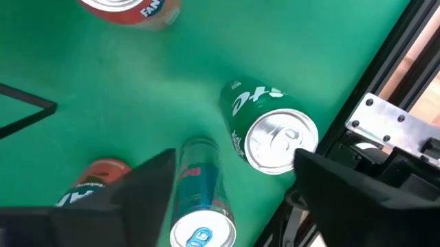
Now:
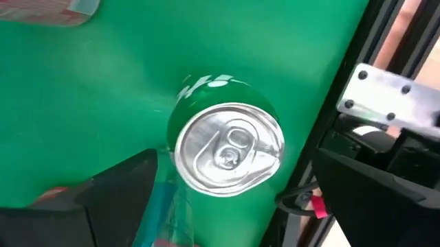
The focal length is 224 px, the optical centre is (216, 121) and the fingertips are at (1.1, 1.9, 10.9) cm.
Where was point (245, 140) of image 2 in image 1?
[294, 136]
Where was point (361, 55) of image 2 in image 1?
[370, 87]
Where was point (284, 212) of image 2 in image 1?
[289, 206]
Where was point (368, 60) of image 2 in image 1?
[375, 91]
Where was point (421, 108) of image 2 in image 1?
[411, 135]
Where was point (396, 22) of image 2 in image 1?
[400, 64]
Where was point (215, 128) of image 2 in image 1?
[275, 125]
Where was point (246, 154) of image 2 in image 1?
[291, 146]
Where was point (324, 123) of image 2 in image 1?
[333, 135]
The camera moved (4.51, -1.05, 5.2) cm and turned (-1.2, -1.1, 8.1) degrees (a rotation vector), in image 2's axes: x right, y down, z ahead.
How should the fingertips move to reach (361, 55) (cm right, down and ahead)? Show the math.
Same point in image 1: (370, 87)
Lens distortion: small
With the camera's turn undone = (370, 87) rotated by (1.2, 1.1, -8.1) degrees = (370, 60)
Shift in x = 370 − 361 = 9 px, too small to triangulate
Depth by eye ≈ 22.5 cm
Right of the camera ≈ 14.8 cm
Down from the camera ≈ -6.7 cm
From the fingertips = (right, down, depth) − fingertips = (14.8, -6.7, 22.5) − (1.1, 1.9, 10.9) = (13.7, -8.6, 11.6) cm
If I closed now, would that point be between the fingertips? no
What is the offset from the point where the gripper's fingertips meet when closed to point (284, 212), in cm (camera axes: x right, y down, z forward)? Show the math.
Same point in image 1: (289, 206)
Lens distortion: small
With the camera's turn undone = (289, 206) rotated by (1.2, 1.1, -8.1) degrees = (304, 190)
Shift in y = 190 − 212 = -22 px
Pixels from centre = 190 − 121 = 69 px
Depth = (focal length × move down − pixels from centre × move ahead) / shift = (224 × (-1.05) − 69 × 5.2) / (-22) = (-235.2 − 358.8) / (-22) = -594 / (-22) = 27.0 cm
Right of the camera ≈ 8.3 cm
Down from the camera ≈ 11.1 cm
From the fingertips = (right, down, depth) − fingertips = (8.3, 11.1, 27.0) − (1.1, 1.9, 10.9) = (7.2, 9.2, 16.1) cm
If I closed now, would that point be between the fingertips? no
